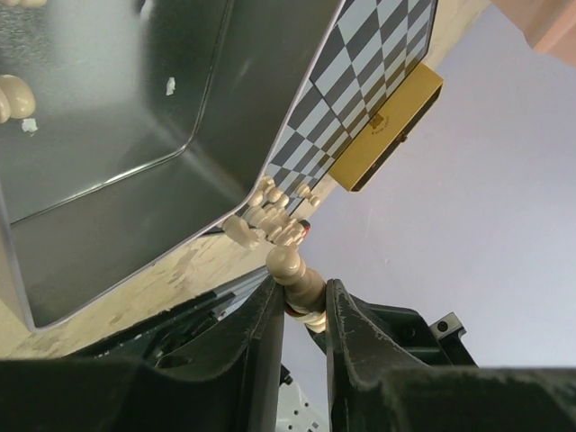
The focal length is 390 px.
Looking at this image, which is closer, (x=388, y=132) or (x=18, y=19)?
(x=18, y=19)

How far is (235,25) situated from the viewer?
0.171m

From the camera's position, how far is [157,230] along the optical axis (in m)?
0.186

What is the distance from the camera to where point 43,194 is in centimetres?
16.7

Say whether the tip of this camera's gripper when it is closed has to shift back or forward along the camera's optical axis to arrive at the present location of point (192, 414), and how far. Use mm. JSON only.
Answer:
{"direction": "back", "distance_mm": 113}

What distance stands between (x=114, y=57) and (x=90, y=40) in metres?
0.012

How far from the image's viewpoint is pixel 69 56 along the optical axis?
0.433 feet

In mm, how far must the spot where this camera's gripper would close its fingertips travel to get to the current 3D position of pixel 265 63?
95

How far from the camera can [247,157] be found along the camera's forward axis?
20.1cm

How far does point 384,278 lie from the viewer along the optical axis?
76.0 cm

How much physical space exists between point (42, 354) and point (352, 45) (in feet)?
0.985

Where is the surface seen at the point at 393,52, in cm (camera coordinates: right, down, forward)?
(9.8, -15.1, 35.0)

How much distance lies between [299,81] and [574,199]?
2.342ft

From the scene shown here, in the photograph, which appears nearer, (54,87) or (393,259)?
(54,87)

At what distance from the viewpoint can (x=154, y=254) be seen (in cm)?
17.8

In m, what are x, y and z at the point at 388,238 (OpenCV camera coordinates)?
(0.199, 0.044, 0.753)

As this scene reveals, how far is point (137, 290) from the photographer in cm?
33.2

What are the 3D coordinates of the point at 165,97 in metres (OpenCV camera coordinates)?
(-0.055, -0.053, 0.181)

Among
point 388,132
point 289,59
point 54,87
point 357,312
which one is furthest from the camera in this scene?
point 388,132

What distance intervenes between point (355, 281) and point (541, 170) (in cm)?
40.8

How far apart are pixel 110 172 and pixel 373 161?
37.5 cm

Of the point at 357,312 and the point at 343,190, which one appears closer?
the point at 357,312

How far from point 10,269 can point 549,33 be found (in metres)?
0.459

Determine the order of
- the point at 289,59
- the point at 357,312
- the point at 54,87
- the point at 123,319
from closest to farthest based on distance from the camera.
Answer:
the point at 357,312 < the point at 54,87 < the point at 289,59 < the point at 123,319

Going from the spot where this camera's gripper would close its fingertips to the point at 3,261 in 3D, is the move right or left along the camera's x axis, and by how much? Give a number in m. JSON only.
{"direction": "left", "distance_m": 0.080}

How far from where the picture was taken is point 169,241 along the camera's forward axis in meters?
0.184

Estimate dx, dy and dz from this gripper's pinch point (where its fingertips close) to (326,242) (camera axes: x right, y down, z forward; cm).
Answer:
(7.2, 2.9, 64.1)
